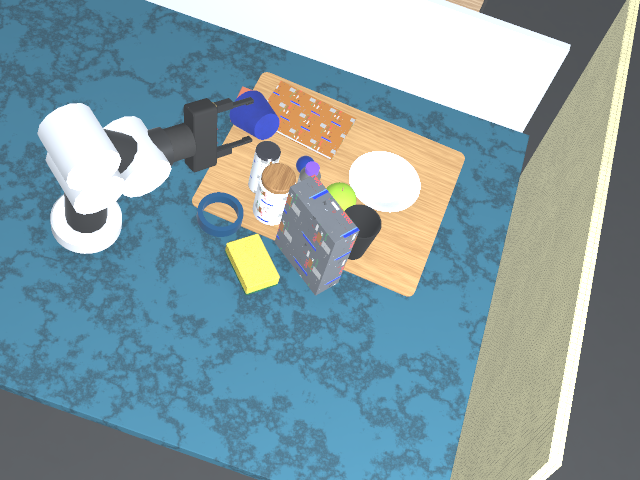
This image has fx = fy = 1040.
* **depth at the jar near column 273, row 193:** 7.0 feet
* **depth at the book near column 309, row 120:** 7.8 feet
* **depth at the point at column 558, row 191:** 7.0 feet
* **depth at the box near column 315, row 234:** 6.7 feet
* **depth at the plate near column 384, row 181:** 7.7 feet
* **depth at the point at column 326, row 179:** 7.6 feet
* **the point at column 235, row 116 depth value:** 7.2 feet
